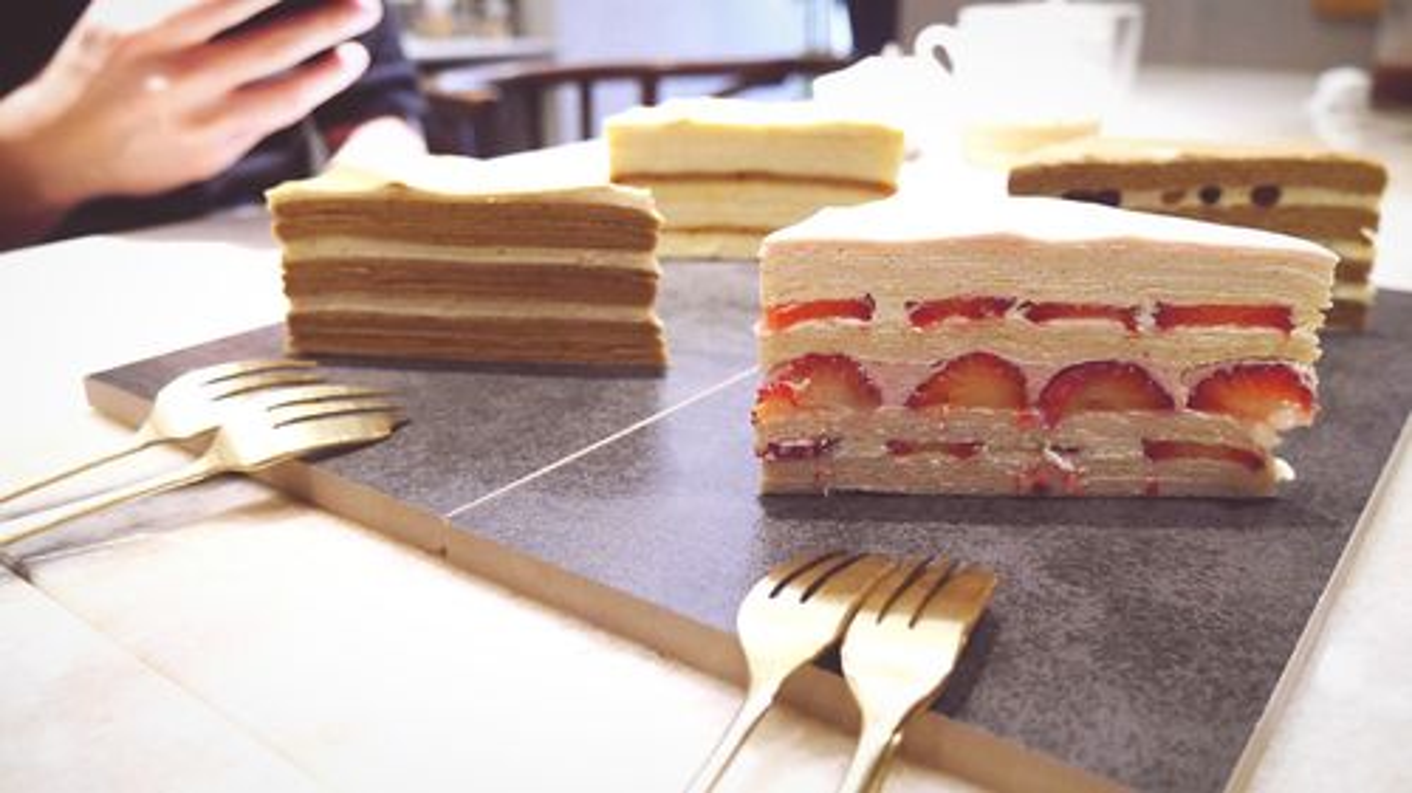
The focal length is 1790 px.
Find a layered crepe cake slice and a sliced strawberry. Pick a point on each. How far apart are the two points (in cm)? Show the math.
Layered crepe cake slice: at (1034, 348), depth ≈ 34.4 cm
Sliced strawberry: at (1224, 317), depth ≈ 34.0 cm
Offset in the image plane ≈ 3.6 cm
Depth offset = 34.4 - 34.0 = 0.4 cm
Distance = √(offset in the image plane² + depth offset²) = √(3.6² + 0.4²) = 3.6 cm
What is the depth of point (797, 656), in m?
0.273
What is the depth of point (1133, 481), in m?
0.341
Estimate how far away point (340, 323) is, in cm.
42.0
